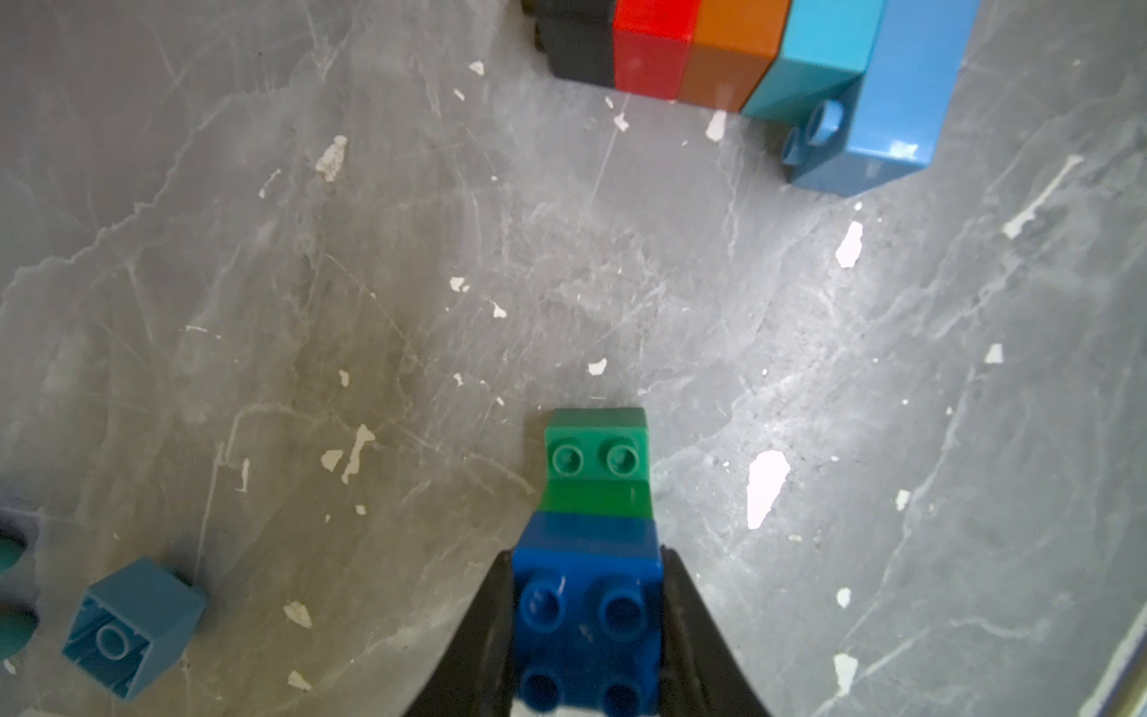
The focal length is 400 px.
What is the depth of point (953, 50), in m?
0.087
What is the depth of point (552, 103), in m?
0.128
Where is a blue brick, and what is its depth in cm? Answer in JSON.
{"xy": [137, 616], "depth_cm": 14.7}
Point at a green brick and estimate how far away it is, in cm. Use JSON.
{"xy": [595, 439], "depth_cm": 11.6}
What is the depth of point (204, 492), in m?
0.161
